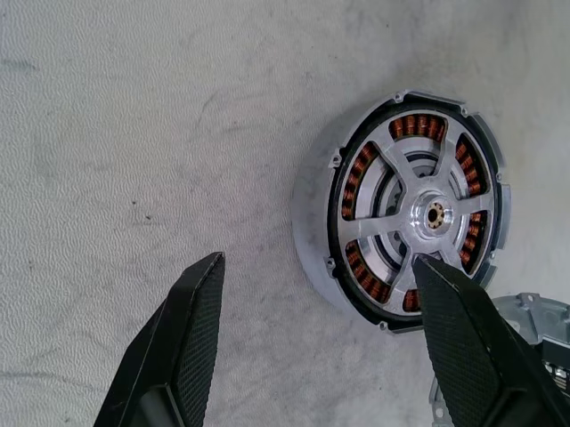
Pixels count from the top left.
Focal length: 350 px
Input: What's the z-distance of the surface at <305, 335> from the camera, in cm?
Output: That's 14.4 centimetres.
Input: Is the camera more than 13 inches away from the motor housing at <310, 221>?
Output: no
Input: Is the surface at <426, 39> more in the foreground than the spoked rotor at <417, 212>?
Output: no
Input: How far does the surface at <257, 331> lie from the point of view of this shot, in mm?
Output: 137 millimetres, roughly.
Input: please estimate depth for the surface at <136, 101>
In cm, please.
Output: Around 12.1 centimetres.
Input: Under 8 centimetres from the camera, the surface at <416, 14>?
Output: no
